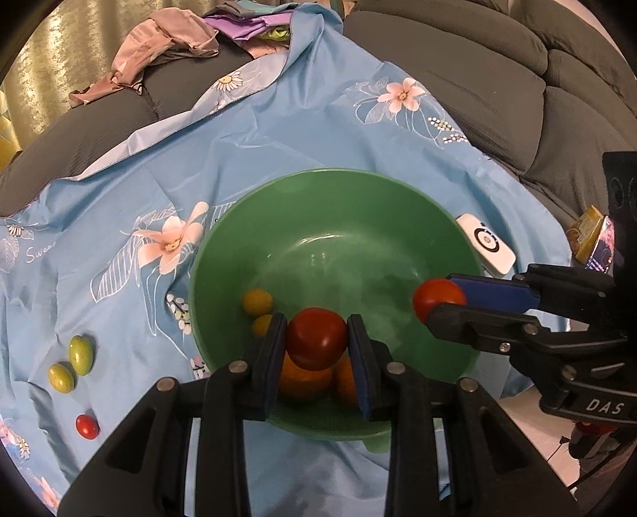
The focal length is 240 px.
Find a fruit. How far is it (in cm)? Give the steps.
Location: (257, 304)
Edge pixels: (243, 307), (272, 297)
Apparent size = √((272 − 243)² + (307 − 297)²) = 31 px
True size ≈ 2.6 cm
Distance from the camera = focal length × true size / apparent size = 240 × 2.6 / 31 = 20.1 cm
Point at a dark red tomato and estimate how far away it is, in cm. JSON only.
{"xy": [317, 333], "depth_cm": 10.6}
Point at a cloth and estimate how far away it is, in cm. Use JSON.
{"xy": [401, 142], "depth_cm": 42.2}
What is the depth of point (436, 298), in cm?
10.7
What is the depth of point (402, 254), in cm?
23.2
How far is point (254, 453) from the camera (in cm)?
13.0
